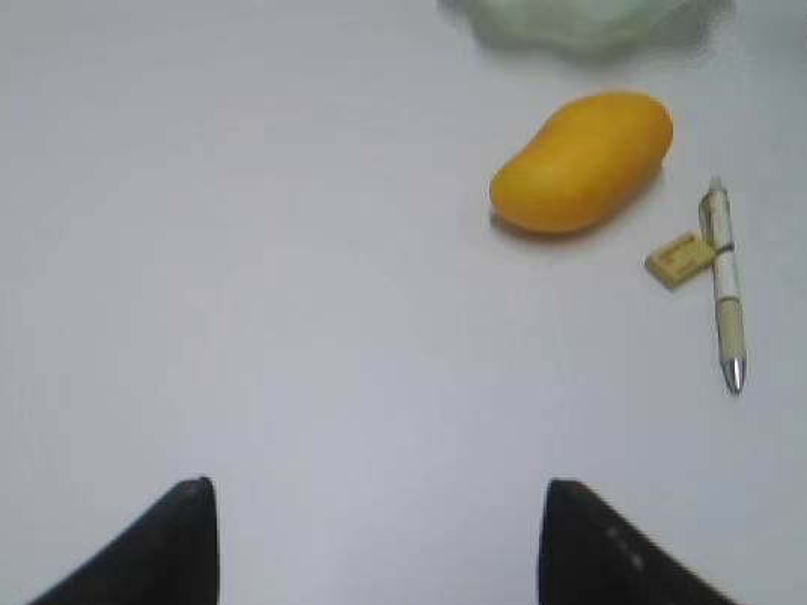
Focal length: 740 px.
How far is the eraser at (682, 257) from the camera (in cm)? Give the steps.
Physical size ~ 3.5 cm
Edge pixels: (655, 277), (705, 242)
Size in pixels = sqrt((705 - 655)**2 + (277 - 242)**2) = 61 px
Depth = focal length * physical size / size in pixels = 740 * 3.5 / 61 = 42.5 cm
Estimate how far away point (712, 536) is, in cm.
33.7
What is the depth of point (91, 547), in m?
0.34
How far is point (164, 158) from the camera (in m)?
0.48
